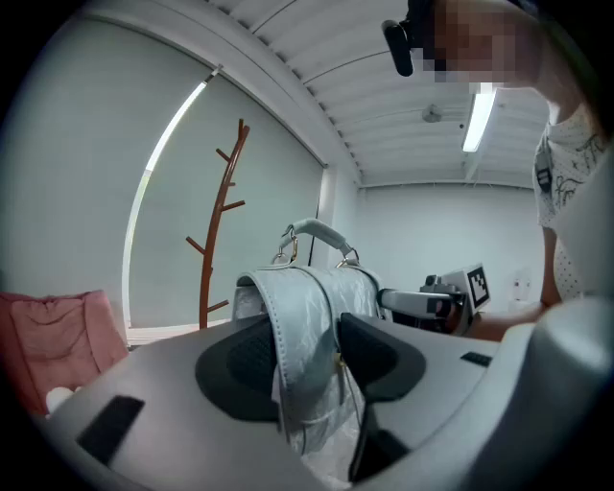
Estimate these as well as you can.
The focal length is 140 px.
Q1. How far is the surface at (412, 157) from where the picture was taken? No need to be exact. Reply in plain English.
A1. Measured from the camera, the surface at (412, 157) is 6 feet away.

Q2. Do you see a coat rack anywhere?
A2. yes

Q3. Please tell me the depth of the surface at (222, 170) as seen from the camera. No need to be exact. Reply in plain English.
A3. The range from the camera to the surface at (222, 170) is 3 feet.

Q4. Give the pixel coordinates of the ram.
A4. I can't spot any ram.

